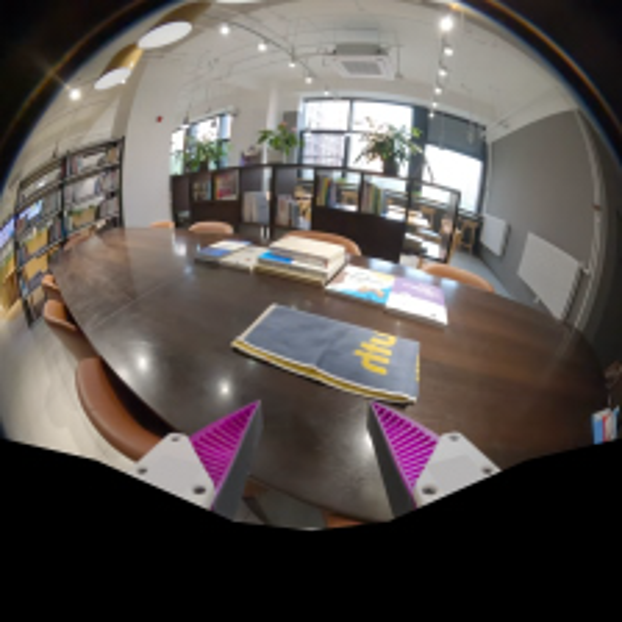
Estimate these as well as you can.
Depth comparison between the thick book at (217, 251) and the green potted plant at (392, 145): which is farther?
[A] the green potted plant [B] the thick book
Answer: [A]
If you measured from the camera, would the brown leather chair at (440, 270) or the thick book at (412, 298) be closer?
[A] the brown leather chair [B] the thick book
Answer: [B]
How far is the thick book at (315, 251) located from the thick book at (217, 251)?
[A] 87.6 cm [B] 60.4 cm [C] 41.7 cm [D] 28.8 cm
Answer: [C]
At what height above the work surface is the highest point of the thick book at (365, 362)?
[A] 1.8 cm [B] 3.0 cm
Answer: [A]
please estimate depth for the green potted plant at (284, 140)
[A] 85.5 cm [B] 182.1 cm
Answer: [B]
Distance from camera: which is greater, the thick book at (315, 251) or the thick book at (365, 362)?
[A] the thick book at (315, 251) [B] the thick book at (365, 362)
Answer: [A]
